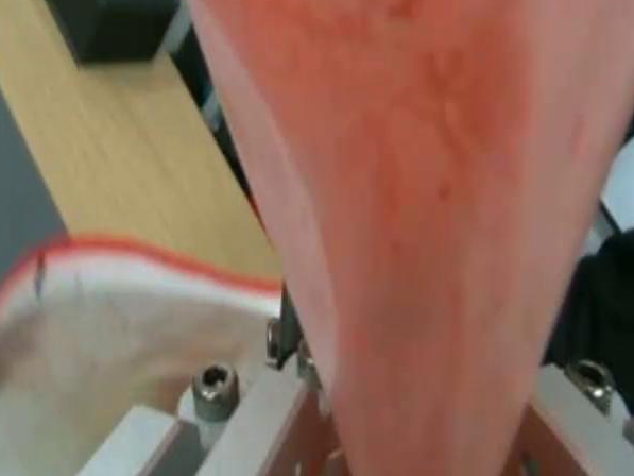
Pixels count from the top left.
Which is farther away in this picture, the spot at pixel (79,225) or the spot at pixel (629,259)?
The spot at pixel (629,259).

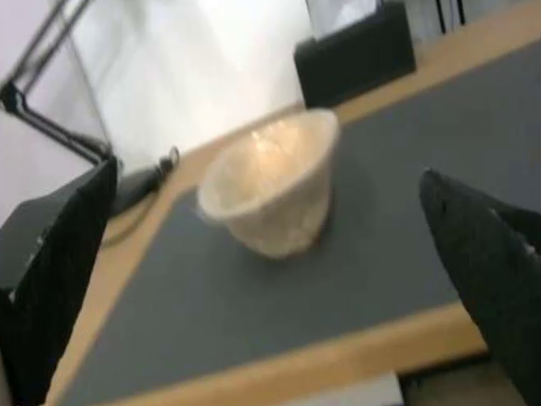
Which is farther away in this picture, the spot at pixel (330,271) or the spot at pixel (240,125)?
The spot at pixel (240,125).

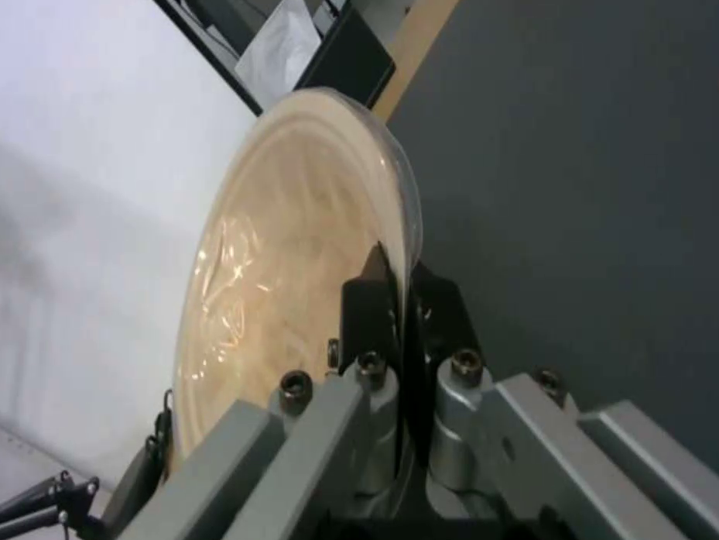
Which is farther away in this picture, the bowl at pixel (298,273) or the spot at pixel (442,73)?
The spot at pixel (442,73).

